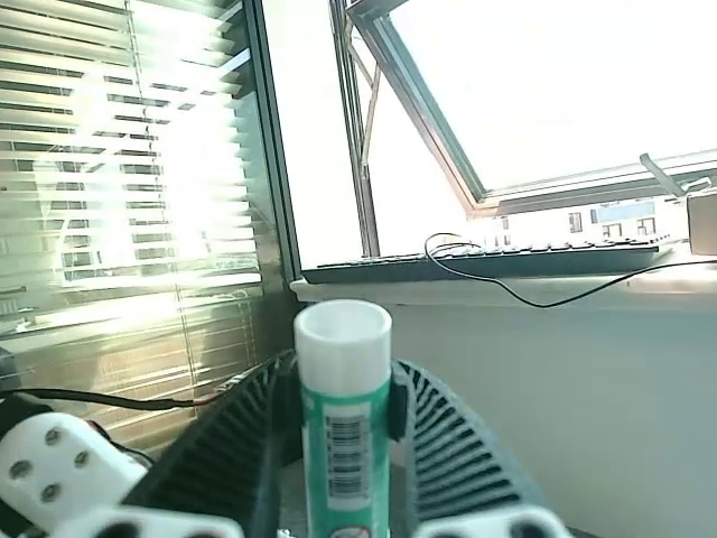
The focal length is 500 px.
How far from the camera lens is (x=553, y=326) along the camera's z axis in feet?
1.627

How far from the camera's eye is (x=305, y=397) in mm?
113

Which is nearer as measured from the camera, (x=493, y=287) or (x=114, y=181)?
(x=493, y=287)

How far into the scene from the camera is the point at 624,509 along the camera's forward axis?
1.571ft

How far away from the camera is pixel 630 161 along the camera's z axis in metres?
0.890

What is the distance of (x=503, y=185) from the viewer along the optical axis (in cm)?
109.6

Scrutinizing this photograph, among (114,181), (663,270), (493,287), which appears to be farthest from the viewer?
(114,181)

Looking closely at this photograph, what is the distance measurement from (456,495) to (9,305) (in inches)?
26.99

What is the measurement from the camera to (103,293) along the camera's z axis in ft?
2.221

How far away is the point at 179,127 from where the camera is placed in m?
0.754

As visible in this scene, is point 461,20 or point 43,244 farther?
point 461,20

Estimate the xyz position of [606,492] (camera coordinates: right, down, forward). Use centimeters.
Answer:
(22.7, 21.5, 48.9)

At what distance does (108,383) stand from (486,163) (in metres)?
0.812

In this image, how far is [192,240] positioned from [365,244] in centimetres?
32.5

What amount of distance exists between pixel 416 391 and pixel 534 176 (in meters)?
1.003

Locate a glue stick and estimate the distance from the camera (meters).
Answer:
(344, 426), 0.111 meters

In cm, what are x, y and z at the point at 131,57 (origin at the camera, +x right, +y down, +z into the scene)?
(-33.5, -29.7, 71.0)

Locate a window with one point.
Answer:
(538,101)

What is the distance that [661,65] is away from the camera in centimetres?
75.9
